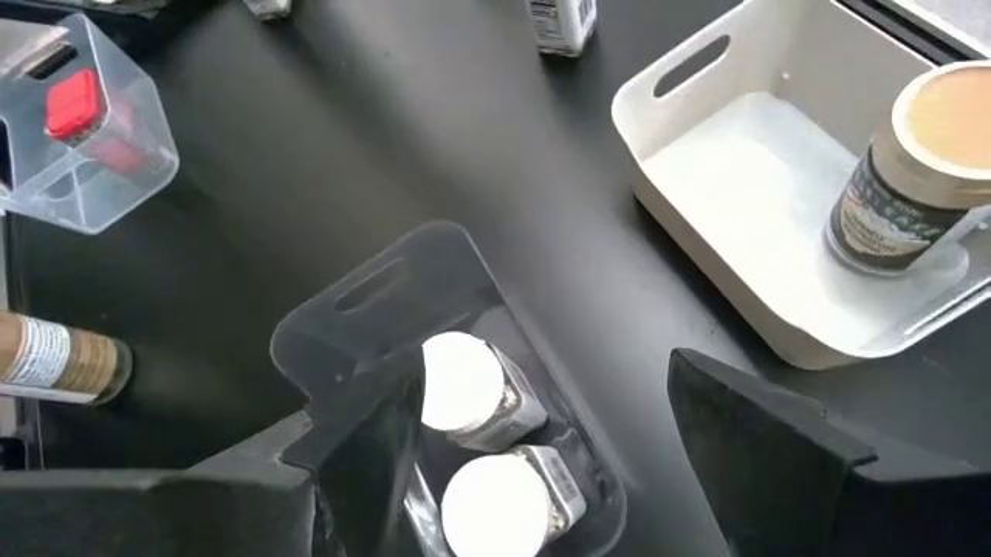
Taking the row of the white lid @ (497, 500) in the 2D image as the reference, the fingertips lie above it.
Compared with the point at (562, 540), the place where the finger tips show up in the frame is higher.
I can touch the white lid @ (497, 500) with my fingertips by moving 1.2 centimetres to the left, 9.5 centimetres down and 5.8 centimetres forward.
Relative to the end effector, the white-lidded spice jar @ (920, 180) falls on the right.
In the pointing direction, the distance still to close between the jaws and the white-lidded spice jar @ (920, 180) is 11.8 centimetres.
